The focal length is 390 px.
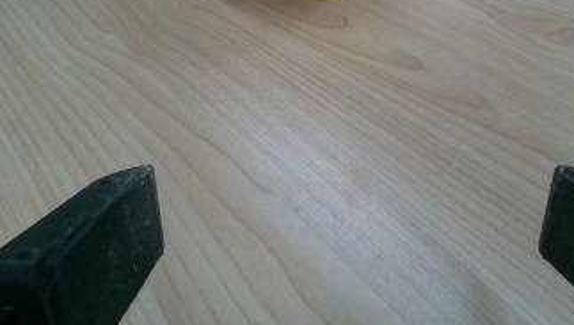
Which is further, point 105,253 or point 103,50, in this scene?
point 103,50

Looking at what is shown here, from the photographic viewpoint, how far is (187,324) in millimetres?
140

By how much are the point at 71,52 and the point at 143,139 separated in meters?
0.093

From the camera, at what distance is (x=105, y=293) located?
74 mm

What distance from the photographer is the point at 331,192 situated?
0.508ft

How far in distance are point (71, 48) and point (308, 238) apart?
0.627 ft

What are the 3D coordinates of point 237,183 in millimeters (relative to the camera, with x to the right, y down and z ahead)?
(-21, 9, 166)

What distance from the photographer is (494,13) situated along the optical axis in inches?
7.42

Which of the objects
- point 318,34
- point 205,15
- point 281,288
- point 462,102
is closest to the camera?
point 281,288

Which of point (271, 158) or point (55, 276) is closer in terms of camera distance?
point (55, 276)

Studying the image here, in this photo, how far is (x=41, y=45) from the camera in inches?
9.73

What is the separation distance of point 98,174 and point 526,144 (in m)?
0.186

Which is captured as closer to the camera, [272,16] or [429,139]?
[429,139]

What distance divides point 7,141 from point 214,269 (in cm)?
13.9

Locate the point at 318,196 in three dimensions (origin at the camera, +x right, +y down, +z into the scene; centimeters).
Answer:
(1.3, 1.4, 15.5)

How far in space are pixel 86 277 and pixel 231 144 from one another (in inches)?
4.47

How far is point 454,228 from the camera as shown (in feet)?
0.450

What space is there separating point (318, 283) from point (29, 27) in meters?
0.253

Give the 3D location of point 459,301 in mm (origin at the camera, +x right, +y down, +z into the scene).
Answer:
(57, 46, 124)

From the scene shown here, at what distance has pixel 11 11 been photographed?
27.7 cm

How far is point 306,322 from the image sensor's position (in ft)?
0.431

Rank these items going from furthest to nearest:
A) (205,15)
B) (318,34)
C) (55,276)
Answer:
(205,15)
(318,34)
(55,276)

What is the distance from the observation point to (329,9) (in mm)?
214
